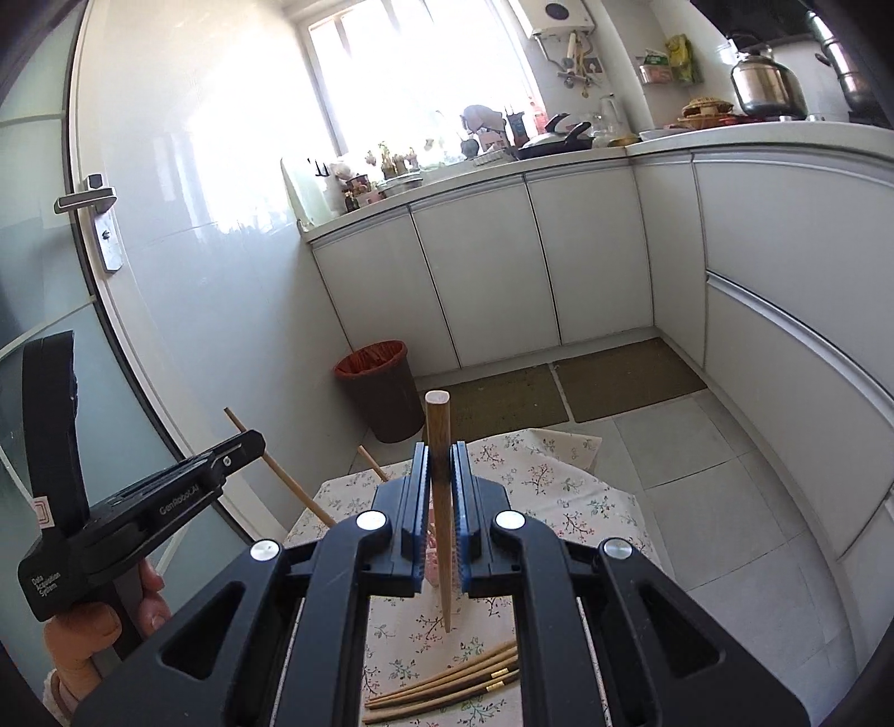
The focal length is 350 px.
When you look at this photo, can you tell me which of the two, the darker brown chopstick or the cloth, is positioned farther away from the camera that took it? cloth
The brown bin — real length? Use centimeters. Digits only. 36.9
The brown bin width? Use centimeters. Digits only. 23.3
